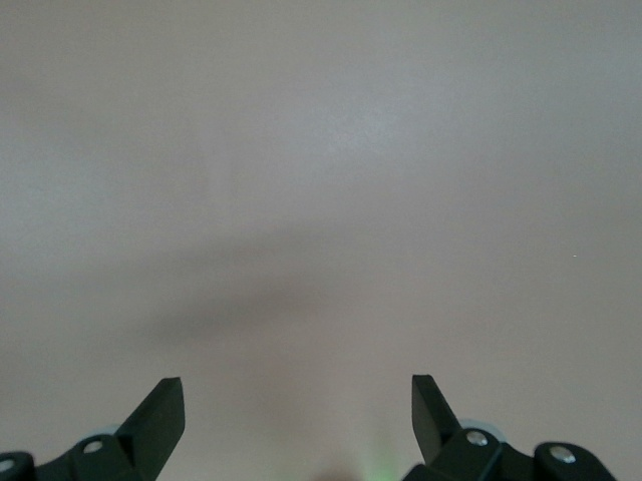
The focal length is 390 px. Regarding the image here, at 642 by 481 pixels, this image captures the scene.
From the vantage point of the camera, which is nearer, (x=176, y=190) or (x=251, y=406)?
(x=176, y=190)

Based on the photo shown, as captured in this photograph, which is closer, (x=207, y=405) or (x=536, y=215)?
(x=536, y=215)

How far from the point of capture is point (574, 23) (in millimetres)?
578

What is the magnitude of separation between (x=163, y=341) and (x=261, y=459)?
281 millimetres

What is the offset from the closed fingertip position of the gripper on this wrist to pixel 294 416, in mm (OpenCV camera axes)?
(-41, 249, 521)

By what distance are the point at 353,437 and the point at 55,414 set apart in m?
0.529

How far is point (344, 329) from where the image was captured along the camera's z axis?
2.157 ft

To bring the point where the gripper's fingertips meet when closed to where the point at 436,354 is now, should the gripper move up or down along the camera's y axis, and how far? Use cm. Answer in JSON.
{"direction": "down", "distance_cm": 13.4}

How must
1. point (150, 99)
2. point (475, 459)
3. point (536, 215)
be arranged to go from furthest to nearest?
point (536, 215)
point (150, 99)
point (475, 459)

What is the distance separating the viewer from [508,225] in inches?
24.87

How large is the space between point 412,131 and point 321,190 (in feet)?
0.558

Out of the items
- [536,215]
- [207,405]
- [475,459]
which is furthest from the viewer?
[207,405]

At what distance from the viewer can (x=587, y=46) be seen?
585 mm

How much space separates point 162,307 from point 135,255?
0.096 m

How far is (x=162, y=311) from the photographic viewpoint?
2.117 feet

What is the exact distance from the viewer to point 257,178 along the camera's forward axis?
61.6 cm

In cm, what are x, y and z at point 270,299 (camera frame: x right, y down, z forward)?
(-8.8, 9.5, 64.6)

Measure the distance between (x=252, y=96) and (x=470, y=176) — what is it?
0.365m

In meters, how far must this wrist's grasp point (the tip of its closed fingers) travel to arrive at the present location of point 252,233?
0.484

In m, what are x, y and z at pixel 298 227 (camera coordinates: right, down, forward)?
(-0.041, -0.023, 0.626)

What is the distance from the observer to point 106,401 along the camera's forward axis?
671mm

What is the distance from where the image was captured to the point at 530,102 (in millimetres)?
598

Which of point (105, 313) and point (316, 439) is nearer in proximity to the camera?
point (105, 313)

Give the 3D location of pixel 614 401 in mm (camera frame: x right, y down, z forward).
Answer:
(520, 285, 688)

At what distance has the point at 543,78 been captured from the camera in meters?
0.592

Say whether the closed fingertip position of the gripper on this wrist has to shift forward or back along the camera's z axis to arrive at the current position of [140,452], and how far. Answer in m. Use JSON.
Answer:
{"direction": "back", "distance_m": 0.045}

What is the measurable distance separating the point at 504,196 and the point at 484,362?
11.28 inches
